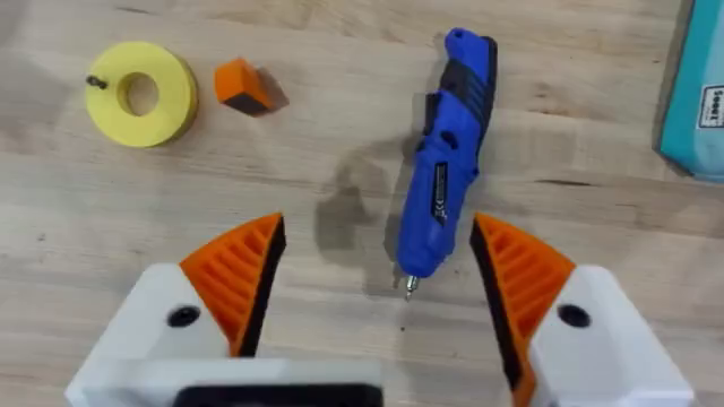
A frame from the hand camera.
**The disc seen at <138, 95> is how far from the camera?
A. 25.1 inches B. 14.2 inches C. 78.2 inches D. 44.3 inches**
B

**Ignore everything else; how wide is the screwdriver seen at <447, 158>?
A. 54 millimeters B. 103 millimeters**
A

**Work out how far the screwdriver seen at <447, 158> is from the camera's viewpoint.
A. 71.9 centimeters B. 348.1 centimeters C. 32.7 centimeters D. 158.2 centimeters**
C

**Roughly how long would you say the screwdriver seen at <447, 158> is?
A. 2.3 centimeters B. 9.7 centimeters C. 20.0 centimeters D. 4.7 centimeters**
C

